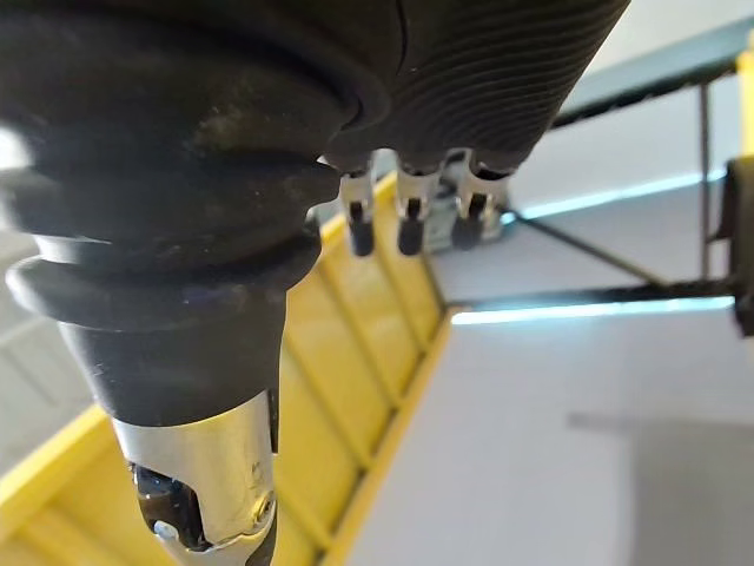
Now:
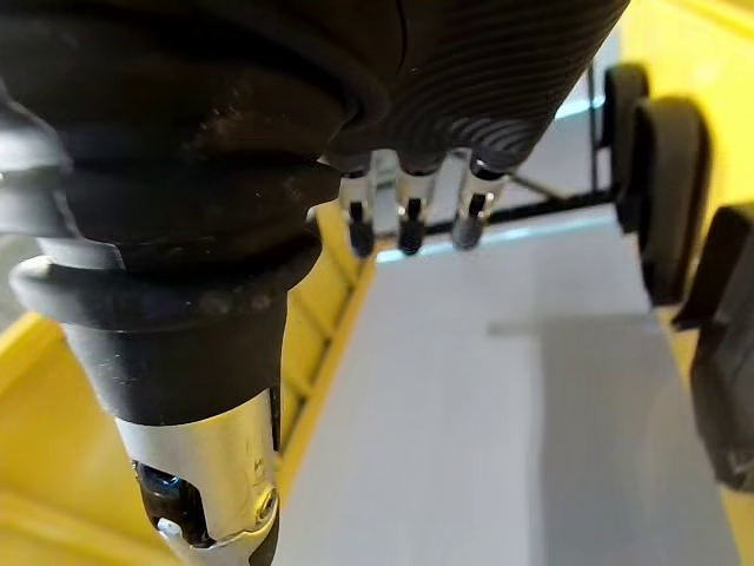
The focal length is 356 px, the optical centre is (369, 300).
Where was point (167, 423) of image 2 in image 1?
on the gripper
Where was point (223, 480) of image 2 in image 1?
on the gripper
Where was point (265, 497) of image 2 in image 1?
on the gripper
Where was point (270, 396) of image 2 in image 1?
on the gripper
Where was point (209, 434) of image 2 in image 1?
on the gripper
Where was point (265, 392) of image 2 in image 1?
on the gripper
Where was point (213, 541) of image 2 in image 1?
on the gripper
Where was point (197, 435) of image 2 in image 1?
on the gripper
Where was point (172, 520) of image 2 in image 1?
on the gripper
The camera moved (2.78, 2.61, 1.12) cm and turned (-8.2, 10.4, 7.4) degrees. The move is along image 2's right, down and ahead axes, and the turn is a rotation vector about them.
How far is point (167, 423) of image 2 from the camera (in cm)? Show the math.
In image 1: it moves with the camera, so can't triangulate
Depth by eye ≈ 6.8 cm
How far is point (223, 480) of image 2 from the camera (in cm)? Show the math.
In image 1: it moves with the camera, so can't triangulate
Depth by eye ≈ 7.7 cm
